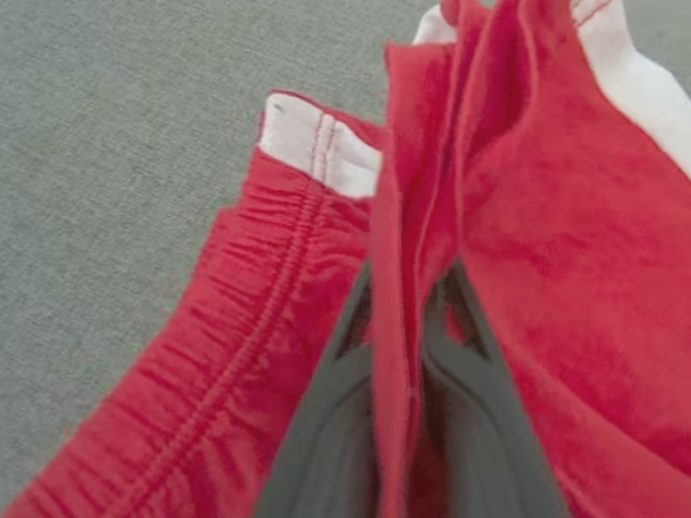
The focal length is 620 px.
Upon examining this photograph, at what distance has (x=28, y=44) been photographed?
219 millimetres

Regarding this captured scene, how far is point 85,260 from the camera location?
18.0cm

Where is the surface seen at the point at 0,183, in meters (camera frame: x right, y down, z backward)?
(-0.100, -0.022, -0.193)

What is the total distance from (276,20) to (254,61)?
2.1 cm

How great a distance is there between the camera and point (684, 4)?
0.23m

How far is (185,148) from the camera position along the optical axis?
196mm

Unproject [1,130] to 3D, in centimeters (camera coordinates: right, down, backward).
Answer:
(-10.4, -3.9, -20.2)

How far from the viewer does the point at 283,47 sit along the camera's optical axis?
0.22 m

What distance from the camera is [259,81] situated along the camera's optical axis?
0.21 meters

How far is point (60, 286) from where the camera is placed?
0.18 meters

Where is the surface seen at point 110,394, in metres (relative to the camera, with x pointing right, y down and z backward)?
(-0.056, 0.033, -0.158)

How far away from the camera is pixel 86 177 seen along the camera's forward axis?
0.19 m

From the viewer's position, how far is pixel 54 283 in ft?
0.58
